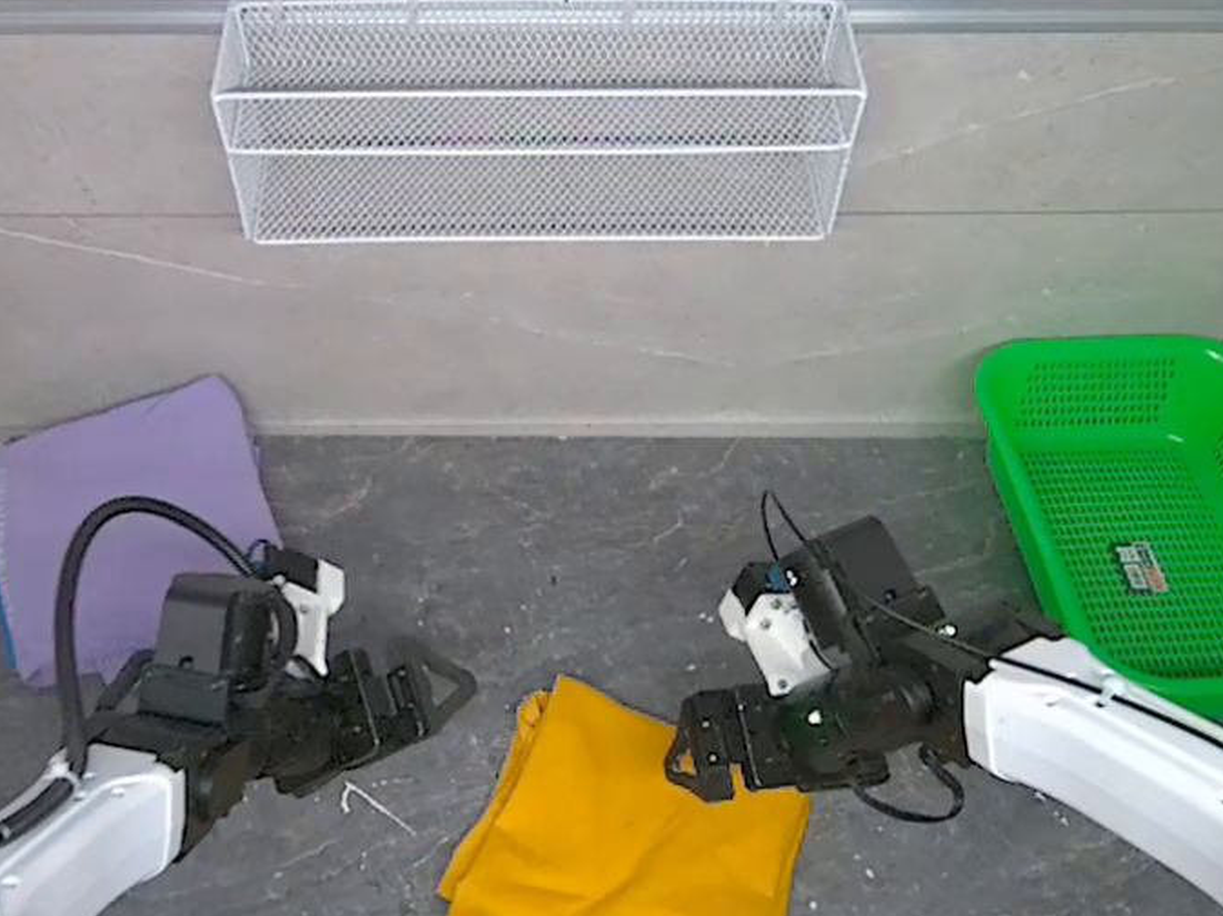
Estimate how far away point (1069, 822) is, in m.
0.979
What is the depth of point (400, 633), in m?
1.097
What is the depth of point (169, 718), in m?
0.722
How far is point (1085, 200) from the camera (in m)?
1.082
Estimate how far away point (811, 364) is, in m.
1.217
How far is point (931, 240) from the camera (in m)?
1.111
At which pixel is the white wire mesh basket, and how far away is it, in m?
(315, 148), 0.898 m
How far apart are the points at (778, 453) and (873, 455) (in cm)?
8.8
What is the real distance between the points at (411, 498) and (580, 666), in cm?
23.5
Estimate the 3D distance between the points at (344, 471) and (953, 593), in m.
0.545
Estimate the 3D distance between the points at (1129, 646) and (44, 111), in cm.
95.8
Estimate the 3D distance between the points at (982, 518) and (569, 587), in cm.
37.7
